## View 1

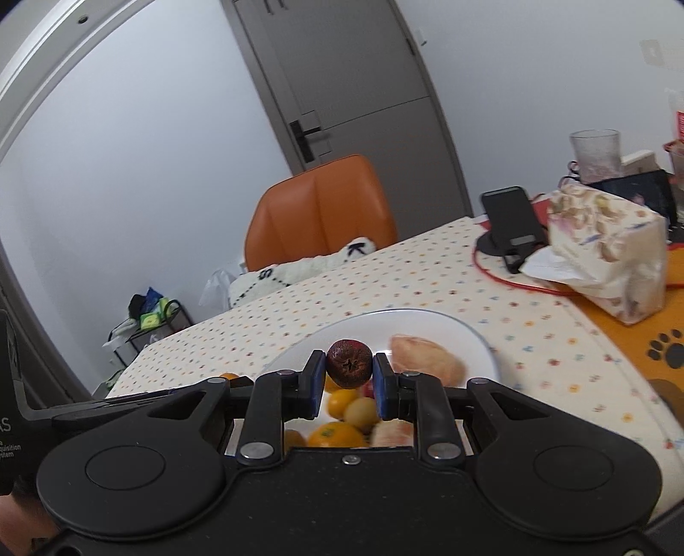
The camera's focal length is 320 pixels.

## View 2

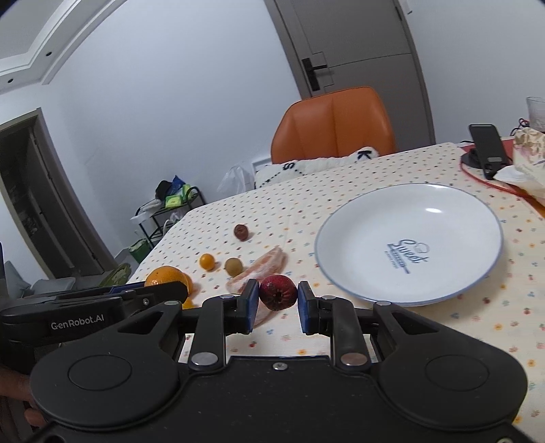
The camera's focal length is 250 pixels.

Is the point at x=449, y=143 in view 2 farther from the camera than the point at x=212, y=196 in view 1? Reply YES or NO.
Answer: NO.
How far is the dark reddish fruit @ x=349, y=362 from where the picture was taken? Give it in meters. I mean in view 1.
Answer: 0.13 metres.
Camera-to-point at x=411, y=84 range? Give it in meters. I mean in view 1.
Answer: 1.43 metres.
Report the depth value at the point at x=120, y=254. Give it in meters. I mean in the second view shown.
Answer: 2.45 metres.
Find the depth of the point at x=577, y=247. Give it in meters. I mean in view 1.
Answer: 0.23 metres.
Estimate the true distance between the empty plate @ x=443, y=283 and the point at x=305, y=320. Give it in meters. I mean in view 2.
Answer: 0.17 metres.
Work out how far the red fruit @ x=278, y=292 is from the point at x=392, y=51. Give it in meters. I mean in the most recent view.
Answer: 1.80 metres.
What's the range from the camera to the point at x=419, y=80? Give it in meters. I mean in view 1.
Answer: 1.42 metres.
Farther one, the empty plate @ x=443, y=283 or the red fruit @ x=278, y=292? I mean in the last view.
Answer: The empty plate.
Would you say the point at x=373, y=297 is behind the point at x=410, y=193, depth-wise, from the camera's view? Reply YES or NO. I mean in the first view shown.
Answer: NO.
